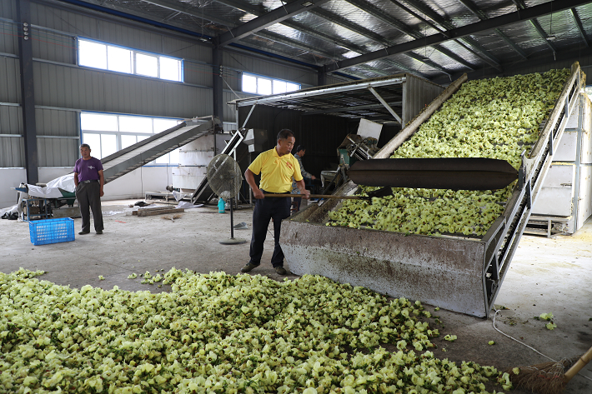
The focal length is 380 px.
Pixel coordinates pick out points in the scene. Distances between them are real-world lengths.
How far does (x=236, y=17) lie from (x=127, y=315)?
12.6m

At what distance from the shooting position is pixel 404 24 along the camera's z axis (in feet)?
43.4

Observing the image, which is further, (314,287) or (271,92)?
(271,92)

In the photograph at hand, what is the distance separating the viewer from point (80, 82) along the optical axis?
42.4ft

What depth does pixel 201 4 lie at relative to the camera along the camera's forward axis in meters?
12.2

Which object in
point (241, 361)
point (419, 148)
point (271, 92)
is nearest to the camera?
point (241, 361)

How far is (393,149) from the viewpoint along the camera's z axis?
20.0ft

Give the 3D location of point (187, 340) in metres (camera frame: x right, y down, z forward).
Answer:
(-0.80, 1.05, 2.80)

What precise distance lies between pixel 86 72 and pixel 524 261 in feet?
45.4

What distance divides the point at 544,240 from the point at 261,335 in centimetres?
622

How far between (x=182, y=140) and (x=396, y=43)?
371 inches

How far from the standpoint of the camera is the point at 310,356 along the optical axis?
2.63 m

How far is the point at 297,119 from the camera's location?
49.0 feet

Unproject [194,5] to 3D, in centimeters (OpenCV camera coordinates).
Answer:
(-326, -616, 1226)

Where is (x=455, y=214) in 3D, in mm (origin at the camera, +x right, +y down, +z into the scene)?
(1796, 197, 4289)

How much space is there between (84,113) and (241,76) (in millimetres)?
6622

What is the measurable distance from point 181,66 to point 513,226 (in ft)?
47.3

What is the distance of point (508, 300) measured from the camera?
12.7 ft

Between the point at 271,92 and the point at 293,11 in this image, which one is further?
the point at 271,92

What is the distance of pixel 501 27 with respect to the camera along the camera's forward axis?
43.4 ft

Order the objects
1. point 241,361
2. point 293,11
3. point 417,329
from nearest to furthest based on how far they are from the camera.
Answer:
point 241,361 < point 417,329 < point 293,11

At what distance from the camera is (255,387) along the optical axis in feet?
7.48
